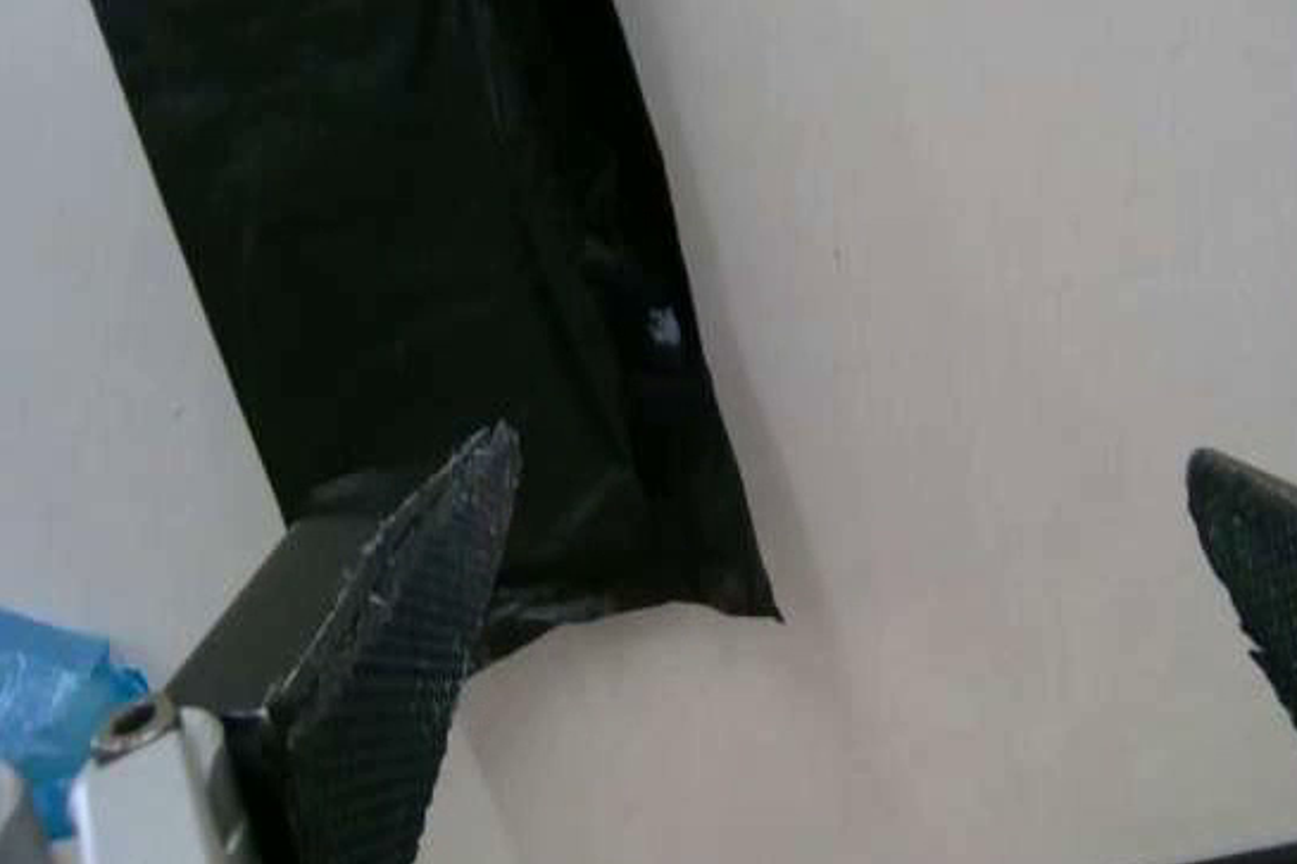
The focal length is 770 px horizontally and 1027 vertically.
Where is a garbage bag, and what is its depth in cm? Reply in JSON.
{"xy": [372, 55], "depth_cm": 43.9}
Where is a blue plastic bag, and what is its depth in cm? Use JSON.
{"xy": [60, 684], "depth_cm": 60.5}
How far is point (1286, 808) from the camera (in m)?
0.52
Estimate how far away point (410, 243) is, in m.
0.47
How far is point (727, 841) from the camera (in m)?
0.59
